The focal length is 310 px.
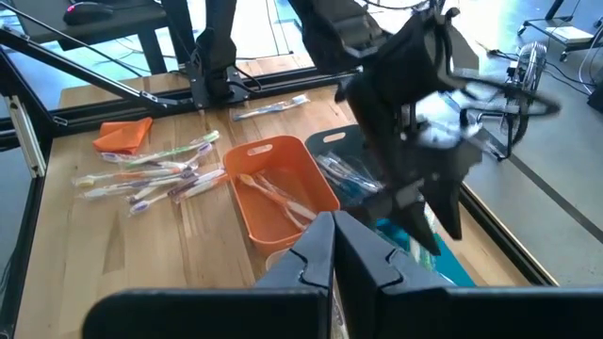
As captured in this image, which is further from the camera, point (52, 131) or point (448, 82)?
point (52, 131)

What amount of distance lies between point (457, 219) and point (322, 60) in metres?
0.23

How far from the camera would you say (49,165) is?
588 mm

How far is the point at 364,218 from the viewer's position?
0.29 metres

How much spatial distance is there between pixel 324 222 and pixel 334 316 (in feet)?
1.19

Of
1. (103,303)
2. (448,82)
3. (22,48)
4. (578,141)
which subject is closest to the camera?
(103,303)

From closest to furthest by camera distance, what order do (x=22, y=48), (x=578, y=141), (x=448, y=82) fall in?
(x=448, y=82) < (x=22, y=48) < (x=578, y=141)

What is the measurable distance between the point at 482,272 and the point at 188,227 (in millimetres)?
492

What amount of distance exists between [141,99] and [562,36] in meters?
3.57

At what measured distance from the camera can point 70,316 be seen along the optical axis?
1.367 ft

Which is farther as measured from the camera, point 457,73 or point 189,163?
point 189,163

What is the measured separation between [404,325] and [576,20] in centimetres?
425.8

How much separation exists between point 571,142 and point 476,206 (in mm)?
2044

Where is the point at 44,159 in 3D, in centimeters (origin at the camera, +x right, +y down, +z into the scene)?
(-51.5, -2.0, 59.2)

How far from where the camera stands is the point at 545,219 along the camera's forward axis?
62.14 inches

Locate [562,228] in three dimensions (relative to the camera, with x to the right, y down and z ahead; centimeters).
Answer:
(130.7, 30.1, 154.9)

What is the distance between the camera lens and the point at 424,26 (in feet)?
0.83

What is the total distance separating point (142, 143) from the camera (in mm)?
639

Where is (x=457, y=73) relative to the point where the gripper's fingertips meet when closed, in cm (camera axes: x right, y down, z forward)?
(11.7, -10.0, 14.9)

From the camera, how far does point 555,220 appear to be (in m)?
1.58

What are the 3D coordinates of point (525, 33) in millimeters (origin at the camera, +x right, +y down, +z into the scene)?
(2160, -1353, 3004)

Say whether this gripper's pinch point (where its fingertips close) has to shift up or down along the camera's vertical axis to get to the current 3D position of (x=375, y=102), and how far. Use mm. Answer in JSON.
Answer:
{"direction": "up", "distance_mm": 86}

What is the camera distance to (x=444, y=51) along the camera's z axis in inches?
10.17

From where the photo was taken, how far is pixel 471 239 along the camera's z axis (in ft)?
1.75

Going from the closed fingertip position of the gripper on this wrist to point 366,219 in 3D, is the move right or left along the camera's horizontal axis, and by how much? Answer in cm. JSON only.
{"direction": "right", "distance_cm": 4.5}

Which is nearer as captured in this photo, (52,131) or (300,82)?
(52,131)

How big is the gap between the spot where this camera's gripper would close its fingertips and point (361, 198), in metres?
0.20
